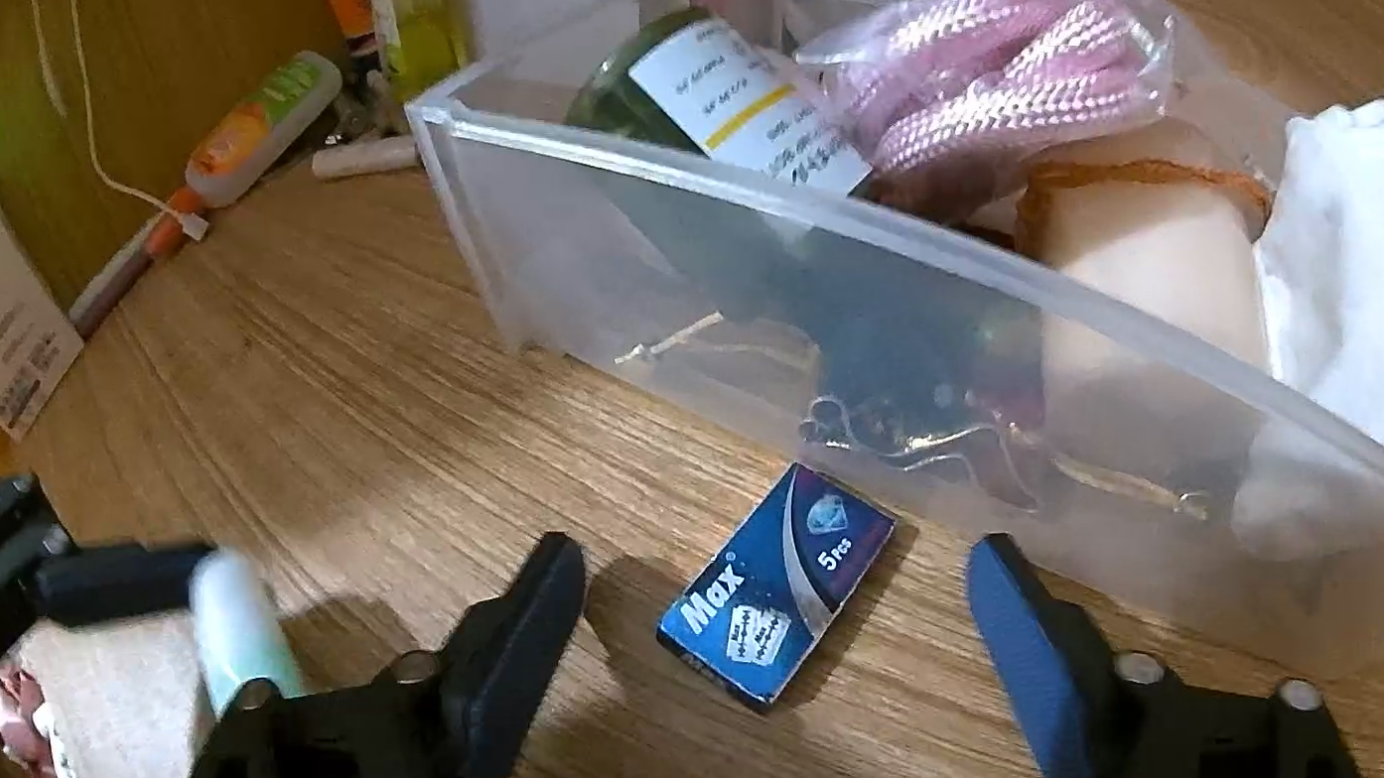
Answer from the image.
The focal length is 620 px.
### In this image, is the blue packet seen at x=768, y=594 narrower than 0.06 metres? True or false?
True.

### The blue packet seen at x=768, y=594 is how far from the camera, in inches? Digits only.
4.5

